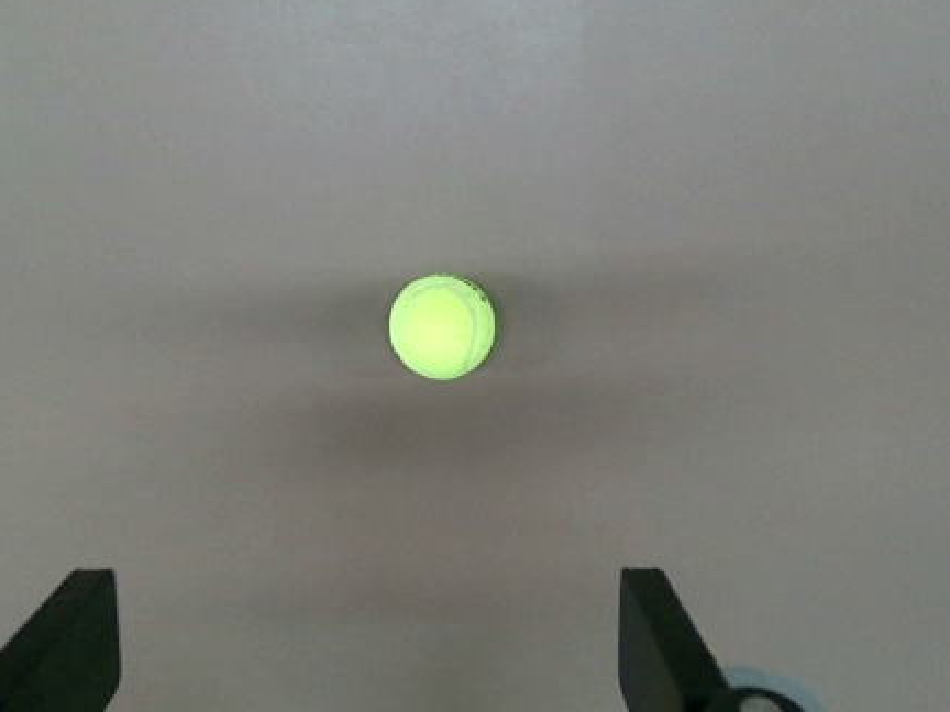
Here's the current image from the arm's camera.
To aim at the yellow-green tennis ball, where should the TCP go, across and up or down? 2.1 centimetres right, 0.3 centimetres up.
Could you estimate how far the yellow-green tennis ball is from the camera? 48.6 centimetres.
